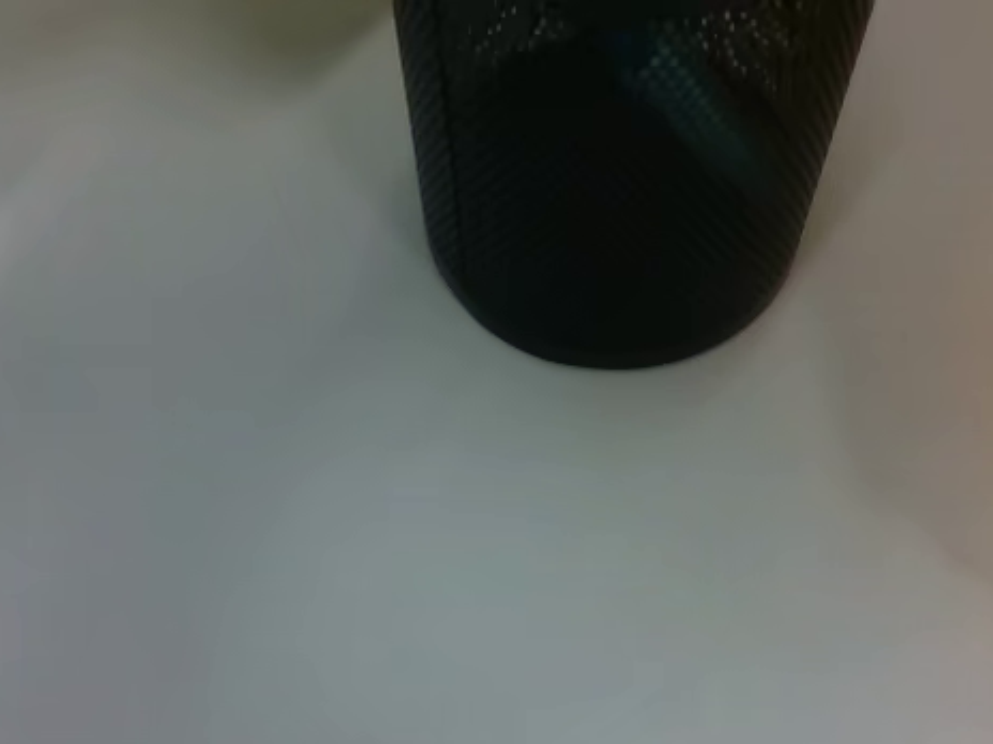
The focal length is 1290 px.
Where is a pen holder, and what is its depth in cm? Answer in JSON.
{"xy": [621, 155], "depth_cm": 20.2}
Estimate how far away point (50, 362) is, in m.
0.261
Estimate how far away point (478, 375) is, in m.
0.260
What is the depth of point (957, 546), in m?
0.244
